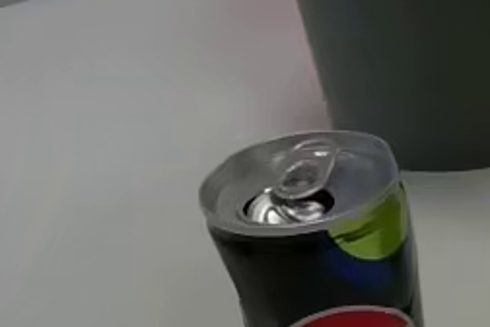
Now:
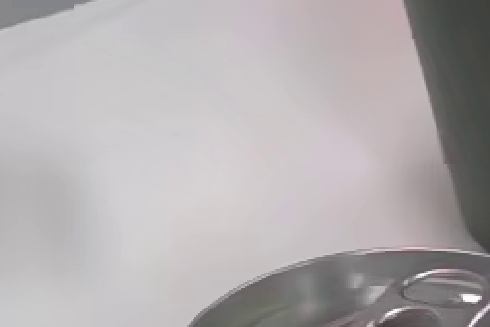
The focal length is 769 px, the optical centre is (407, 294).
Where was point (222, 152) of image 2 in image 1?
[106, 120]
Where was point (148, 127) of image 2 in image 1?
[28, 107]
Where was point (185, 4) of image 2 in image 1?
[51, 19]
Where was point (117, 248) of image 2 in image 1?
[11, 192]
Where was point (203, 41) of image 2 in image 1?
[73, 44]
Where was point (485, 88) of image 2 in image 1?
out of view
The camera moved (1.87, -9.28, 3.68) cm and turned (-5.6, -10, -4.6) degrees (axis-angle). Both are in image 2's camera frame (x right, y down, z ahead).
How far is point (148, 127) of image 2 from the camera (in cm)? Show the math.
Same point in image 1: (28, 107)
Lens distortion: too large to triangulate
Estimated depth ≈ 54.6 cm
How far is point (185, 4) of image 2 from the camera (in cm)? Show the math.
Same point in image 1: (51, 19)
Lens distortion: too large to triangulate
Estimated depth ≈ 74.1 cm
